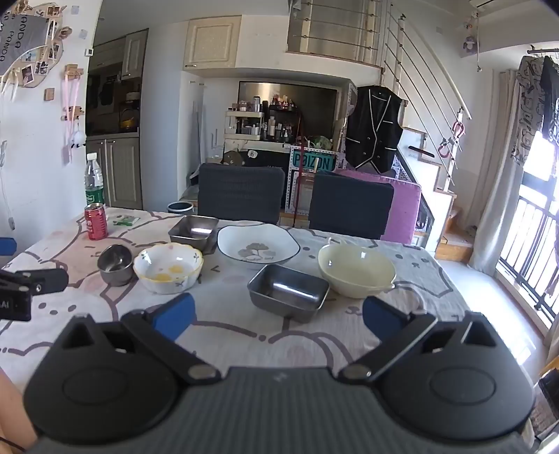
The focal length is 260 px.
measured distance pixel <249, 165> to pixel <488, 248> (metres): 2.7
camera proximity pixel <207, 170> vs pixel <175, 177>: pixel <207, 170>
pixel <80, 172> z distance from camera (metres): 1.1
